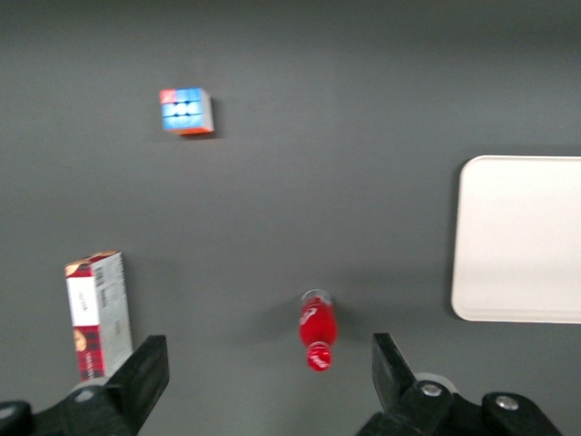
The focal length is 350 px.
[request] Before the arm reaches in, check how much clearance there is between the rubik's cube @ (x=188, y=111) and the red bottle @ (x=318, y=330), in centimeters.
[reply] 28.9
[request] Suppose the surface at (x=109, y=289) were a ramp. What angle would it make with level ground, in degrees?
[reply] 87
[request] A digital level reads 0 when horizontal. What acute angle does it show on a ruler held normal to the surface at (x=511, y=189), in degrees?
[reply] 90
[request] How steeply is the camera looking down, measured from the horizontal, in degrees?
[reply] 83
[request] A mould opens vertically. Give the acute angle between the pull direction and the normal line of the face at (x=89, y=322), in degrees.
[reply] 3
